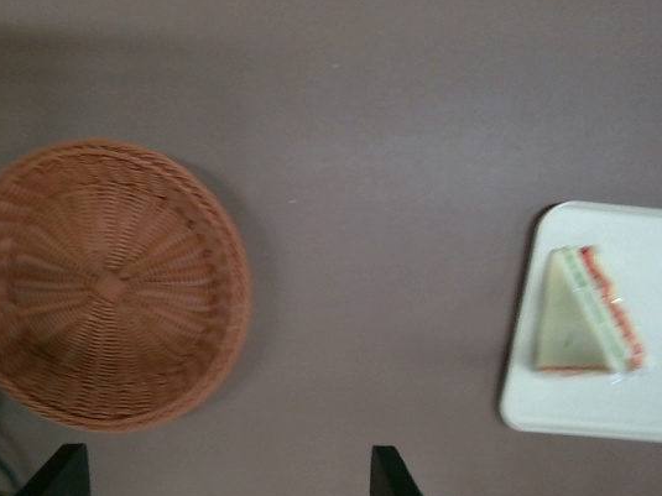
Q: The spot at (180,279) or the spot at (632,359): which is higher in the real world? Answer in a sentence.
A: Of the spot at (180,279) and the spot at (632,359), the spot at (632,359) is higher.
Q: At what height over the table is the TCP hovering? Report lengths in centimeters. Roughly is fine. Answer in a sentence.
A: The tool tip's height over the table is 37 cm.
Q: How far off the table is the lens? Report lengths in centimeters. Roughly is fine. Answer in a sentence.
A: The camera is 52 cm above the table.
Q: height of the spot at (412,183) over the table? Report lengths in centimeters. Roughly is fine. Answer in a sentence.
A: Relative to the table, the height of the spot at (412,183) is 0 cm.
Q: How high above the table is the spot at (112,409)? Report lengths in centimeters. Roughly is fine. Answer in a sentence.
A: Relative to the table, the height of the spot at (112,409) is 4 cm.
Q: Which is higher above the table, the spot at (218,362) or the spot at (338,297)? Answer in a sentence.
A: The one that's higher is the spot at (218,362).
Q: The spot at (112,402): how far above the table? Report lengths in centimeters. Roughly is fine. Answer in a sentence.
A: Relative to the table, the height of the spot at (112,402) is 4 cm.
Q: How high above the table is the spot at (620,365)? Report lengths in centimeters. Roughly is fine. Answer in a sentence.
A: The spot at (620,365) is 10 cm above the table.
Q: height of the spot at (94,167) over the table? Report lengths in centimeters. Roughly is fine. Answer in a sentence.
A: Measured up from the table, the spot at (94,167) is at 4 cm.
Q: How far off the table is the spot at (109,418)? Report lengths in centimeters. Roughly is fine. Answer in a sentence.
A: The spot at (109,418) is 5 cm above the table.
